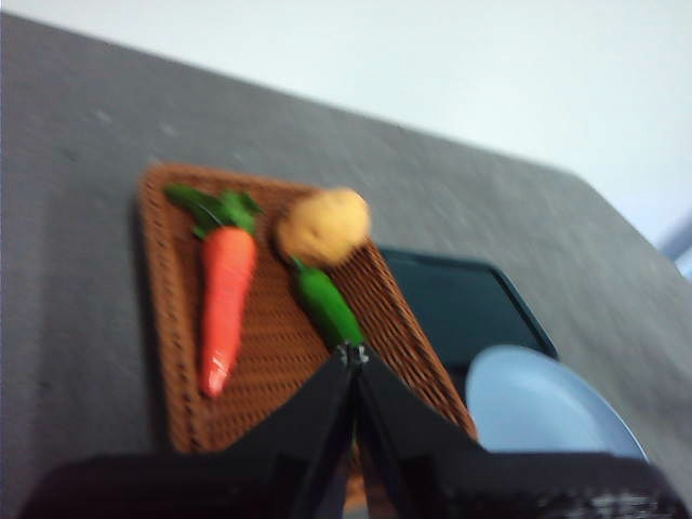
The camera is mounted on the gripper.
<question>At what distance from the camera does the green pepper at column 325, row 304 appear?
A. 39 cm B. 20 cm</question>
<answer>A</answer>
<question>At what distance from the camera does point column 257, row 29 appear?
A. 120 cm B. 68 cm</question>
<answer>B</answer>
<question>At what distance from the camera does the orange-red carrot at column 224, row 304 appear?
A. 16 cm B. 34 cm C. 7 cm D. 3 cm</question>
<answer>B</answer>
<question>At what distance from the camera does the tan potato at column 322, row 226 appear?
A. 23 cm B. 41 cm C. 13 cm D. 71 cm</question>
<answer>B</answer>
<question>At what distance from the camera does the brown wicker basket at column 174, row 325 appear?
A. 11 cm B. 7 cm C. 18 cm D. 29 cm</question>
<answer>D</answer>
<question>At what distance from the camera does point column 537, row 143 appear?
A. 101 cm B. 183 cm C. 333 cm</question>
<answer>A</answer>
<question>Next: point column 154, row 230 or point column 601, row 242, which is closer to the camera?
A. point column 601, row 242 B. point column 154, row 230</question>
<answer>B</answer>
